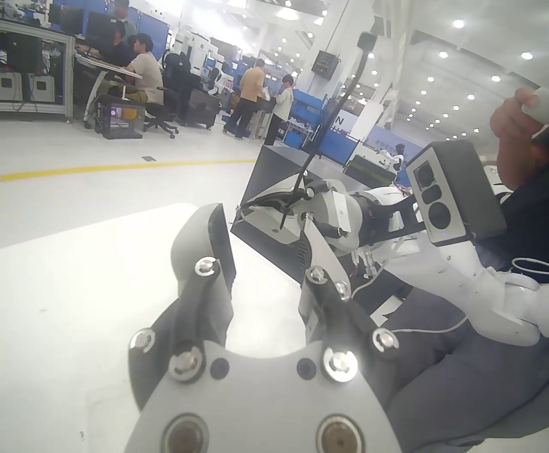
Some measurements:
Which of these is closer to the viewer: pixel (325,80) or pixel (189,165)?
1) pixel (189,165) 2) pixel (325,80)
1) pixel (189,165)
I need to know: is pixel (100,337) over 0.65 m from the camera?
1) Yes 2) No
2) No
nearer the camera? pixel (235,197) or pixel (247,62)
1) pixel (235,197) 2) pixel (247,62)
1) pixel (235,197)
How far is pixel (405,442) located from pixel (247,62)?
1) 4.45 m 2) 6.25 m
2) 6.25 m
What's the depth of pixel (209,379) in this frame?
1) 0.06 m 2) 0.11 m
1) 0.06 m
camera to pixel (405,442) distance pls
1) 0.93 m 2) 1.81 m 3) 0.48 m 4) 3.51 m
3) 0.48 m
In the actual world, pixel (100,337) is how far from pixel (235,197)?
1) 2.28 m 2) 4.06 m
1) 2.28 m
